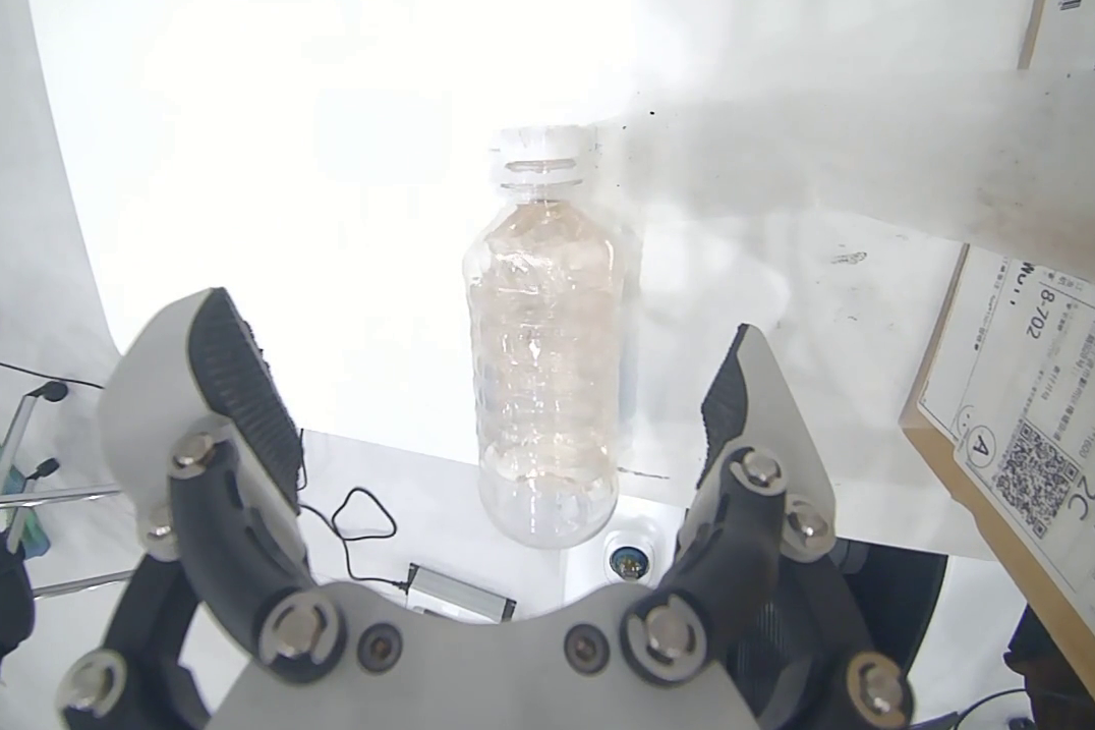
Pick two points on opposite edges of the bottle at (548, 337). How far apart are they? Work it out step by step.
Real size ~ 6.3 cm
Edges: (472, 343), (620, 332)
Apparent size = sqrt((620 - 472)**2 + (343 - 332)**2) = 148 px
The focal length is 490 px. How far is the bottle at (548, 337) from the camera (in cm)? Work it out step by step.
Depth = focal length * real size / apparent size = 490 * 6.3 / 148 = 20.9 cm
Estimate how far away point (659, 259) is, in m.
0.219
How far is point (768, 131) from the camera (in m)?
0.189
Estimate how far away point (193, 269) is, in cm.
29.2
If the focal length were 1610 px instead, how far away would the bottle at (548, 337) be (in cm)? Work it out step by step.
Depth = focal length * real size / apparent size = 1610 * 6.3 / 148 = 68.5 cm
